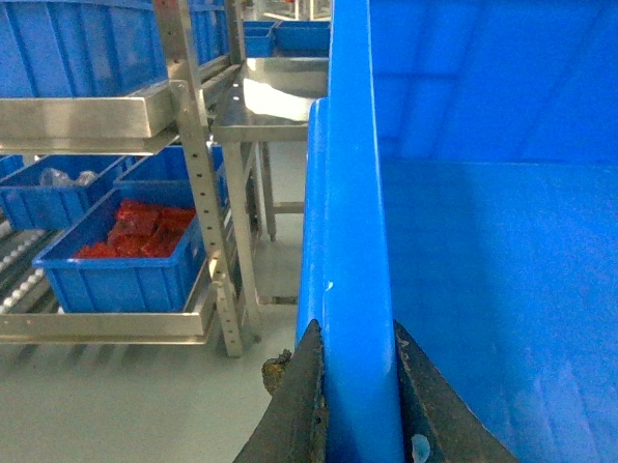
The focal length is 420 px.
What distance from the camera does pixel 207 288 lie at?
1.10m

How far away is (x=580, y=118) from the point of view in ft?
0.93

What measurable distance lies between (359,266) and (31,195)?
157.7 centimetres

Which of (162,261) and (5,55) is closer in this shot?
(5,55)

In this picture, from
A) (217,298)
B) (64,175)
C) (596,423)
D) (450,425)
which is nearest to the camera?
(450,425)

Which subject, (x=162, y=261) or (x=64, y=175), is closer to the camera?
(x=162, y=261)

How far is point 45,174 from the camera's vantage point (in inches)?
60.56

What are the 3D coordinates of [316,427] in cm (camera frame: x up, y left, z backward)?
(-3.5, -0.1, -7.4)

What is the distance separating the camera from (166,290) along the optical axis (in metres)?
1.01

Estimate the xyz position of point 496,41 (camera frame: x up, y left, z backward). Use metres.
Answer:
(0.104, -0.103, -0.230)

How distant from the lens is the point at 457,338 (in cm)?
24.7

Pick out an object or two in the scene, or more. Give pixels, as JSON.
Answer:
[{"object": "blue bin", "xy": [120, 263]}]

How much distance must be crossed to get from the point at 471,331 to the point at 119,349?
134.2 centimetres

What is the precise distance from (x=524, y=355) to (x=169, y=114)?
30.55 inches

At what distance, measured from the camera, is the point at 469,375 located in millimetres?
234

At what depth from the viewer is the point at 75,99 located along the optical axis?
28.12 inches

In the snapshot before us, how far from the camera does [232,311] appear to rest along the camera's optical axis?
118.3 centimetres

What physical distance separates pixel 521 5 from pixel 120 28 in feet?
2.59
